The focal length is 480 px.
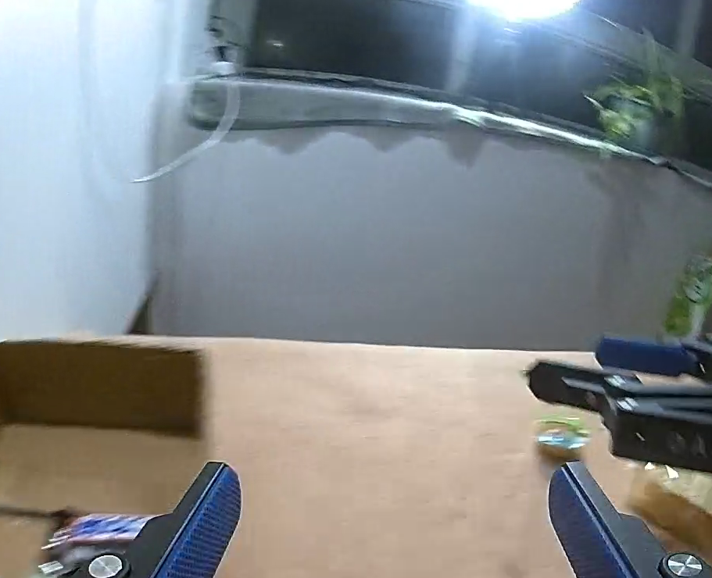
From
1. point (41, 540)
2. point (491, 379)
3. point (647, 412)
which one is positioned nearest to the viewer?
point (647, 412)

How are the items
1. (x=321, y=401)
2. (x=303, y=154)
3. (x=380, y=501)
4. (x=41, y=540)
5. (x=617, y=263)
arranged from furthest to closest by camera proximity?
(x=617, y=263)
(x=303, y=154)
(x=321, y=401)
(x=380, y=501)
(x=41, y=540)

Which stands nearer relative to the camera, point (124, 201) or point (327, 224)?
point (124, 201)

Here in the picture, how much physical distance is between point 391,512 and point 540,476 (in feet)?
0.367

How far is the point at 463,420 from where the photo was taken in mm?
339

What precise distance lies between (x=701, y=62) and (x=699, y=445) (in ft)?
6.742

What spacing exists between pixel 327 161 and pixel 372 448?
54.2cm

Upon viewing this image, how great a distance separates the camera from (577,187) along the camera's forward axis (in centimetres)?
81.0

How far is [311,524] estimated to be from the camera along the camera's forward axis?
24.1cm

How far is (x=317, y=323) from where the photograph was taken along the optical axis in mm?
856

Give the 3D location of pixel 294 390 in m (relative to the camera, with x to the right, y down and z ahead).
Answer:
(-0.046, 0.074, 0.348)

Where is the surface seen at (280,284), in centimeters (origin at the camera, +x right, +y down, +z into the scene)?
(-12.9, -0.8, 82.0)

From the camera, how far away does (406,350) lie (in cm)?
41.7

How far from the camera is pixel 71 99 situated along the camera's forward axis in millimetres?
367

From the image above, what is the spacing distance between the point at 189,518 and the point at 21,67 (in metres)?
0.354

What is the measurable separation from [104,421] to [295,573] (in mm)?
160

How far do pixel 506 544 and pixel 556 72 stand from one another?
62.84 inches

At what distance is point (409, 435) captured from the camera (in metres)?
0.319

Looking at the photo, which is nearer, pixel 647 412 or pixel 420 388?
pixel 647 412

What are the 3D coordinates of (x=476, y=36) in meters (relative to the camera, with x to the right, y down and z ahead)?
(0.363, -0.818, 1.355)

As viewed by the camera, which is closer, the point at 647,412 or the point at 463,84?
the point at 647,412

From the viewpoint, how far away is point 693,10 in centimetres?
130.9

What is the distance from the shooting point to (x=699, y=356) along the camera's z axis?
0.197 metres
